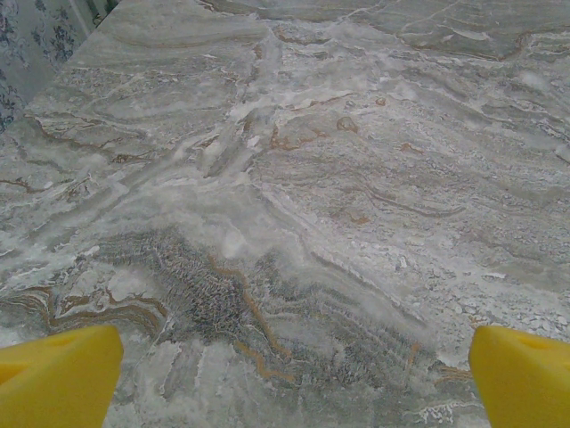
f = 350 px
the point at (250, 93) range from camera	25.2cm
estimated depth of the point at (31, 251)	18.0cm
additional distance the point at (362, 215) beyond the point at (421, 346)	4.1cm
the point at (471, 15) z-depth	30.4cm
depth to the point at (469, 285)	15.7cm
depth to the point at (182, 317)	15.5cm
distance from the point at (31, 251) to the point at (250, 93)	16.7cm
